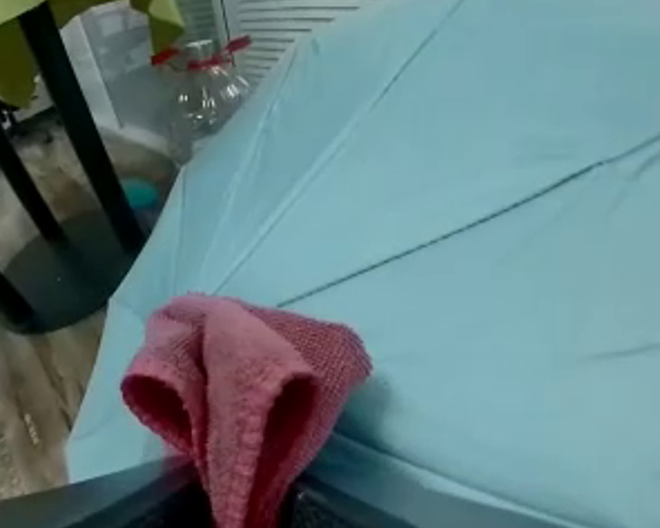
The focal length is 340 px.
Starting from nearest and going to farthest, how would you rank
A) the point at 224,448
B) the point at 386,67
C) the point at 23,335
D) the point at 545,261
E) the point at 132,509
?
the point at 132,509 < the point at 224,448 < the point at 545,261 < the point at 386,67 < the point at 23,335

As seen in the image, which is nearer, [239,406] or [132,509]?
[132,509]

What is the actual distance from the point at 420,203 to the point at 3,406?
3.182ft

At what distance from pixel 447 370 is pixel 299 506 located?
5.9cm

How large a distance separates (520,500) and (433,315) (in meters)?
0.06

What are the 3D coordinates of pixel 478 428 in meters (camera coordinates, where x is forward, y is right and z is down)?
(0.093, 0.045, 0.047)

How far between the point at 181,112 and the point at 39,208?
718 millimetres

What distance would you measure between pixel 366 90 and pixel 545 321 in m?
0.17

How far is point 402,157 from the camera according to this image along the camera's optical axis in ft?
0.51

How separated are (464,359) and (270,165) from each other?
0.16 meters

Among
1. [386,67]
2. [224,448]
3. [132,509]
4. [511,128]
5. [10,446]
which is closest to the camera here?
[132,509]

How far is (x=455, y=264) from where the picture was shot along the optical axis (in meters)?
0.12

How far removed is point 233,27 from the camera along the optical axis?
758 millimetres

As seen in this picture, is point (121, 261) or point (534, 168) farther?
point (121, 261)

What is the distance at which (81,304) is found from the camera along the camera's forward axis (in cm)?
76.3

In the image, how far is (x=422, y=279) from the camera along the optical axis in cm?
12.3

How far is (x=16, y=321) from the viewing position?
0.68 metres

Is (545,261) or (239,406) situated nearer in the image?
(239,406)

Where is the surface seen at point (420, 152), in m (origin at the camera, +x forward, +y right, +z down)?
(0.152, 0.042, -0.050)

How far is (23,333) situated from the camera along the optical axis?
67.7 cm

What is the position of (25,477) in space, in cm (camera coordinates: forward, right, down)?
(43.1, -59.9, 45.1)

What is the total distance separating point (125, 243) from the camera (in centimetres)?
89.7

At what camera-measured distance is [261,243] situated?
6.84 inches
